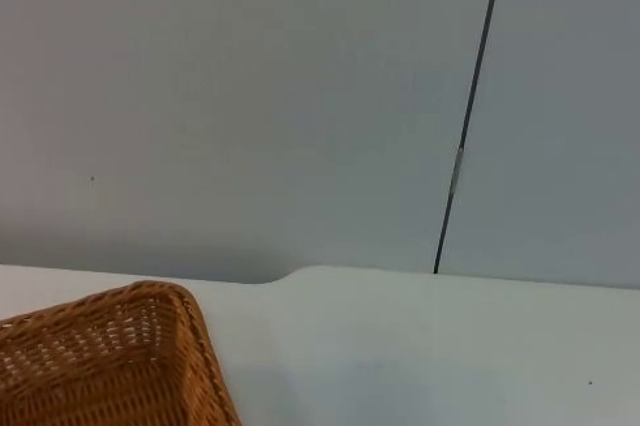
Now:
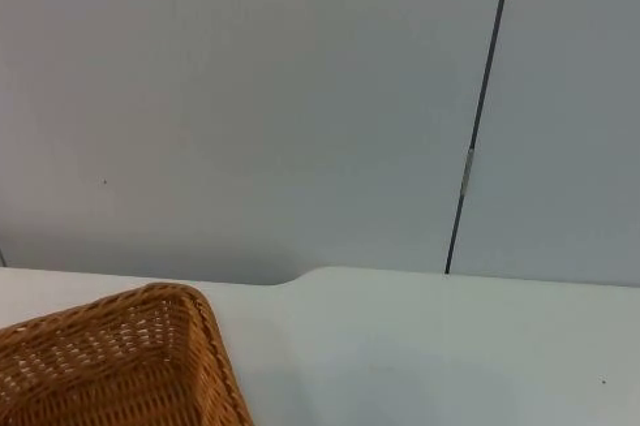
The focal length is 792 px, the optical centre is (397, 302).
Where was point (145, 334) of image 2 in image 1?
[132, 332]
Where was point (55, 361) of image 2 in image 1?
[40, 358]
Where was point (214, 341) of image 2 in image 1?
[201, 340]
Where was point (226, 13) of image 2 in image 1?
[215, 11]
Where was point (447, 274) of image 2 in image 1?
[436, 274]
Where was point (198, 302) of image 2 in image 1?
[186, 301]
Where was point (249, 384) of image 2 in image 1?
[236, 383]
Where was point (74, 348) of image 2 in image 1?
[60, 345]
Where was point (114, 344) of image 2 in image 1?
[100, 342]
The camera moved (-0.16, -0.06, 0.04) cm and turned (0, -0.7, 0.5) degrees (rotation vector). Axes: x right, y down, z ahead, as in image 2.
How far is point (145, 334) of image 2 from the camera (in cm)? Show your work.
Same point in image 1: (132, 332)
Lens distortion: small
Without the rotation = (132, 332) rotated by (0, 0.7, -0.5) degrees = (143, 334)
Parallax in x = 143 − 145 = -2 px, too small to triangulate
Estimated depth ≈ 60.7 cm
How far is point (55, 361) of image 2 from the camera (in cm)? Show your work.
Same point in image 1: (40, 358)
Lens distortion: small
Without the rotation = (40, 358) rotated by (0, 0.7, -0.5) degrees = (52, 361)
Parallax in x = 52 − 55 = -3 px, too small to triangulate
Estimated depth ≈ 58.3 cm
